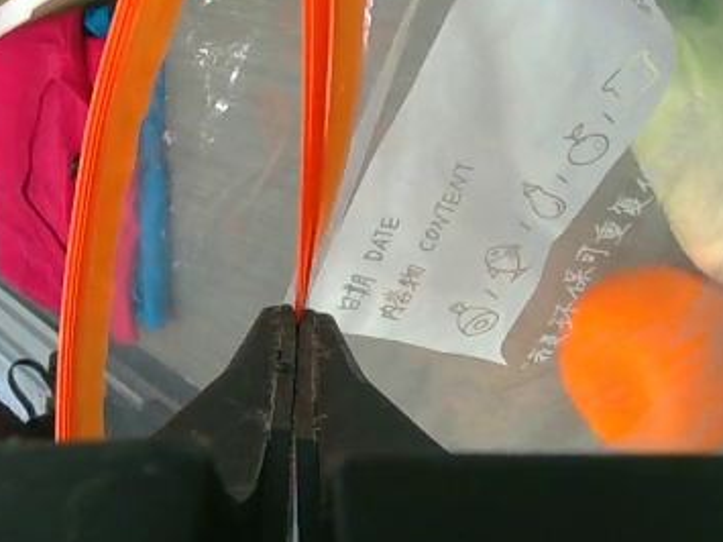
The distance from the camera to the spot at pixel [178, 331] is 0.575 m.
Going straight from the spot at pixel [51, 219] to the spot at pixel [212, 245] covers 0.157 m.
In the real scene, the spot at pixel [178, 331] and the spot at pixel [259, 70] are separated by 0.202 m, point to point.
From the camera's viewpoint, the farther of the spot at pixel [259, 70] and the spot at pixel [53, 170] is the spot at pixel [53, 170].
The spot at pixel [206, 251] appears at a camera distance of 0.541 m.
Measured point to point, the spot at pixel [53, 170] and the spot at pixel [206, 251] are 0.153 m apart.
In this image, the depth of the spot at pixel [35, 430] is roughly 0.568 m.
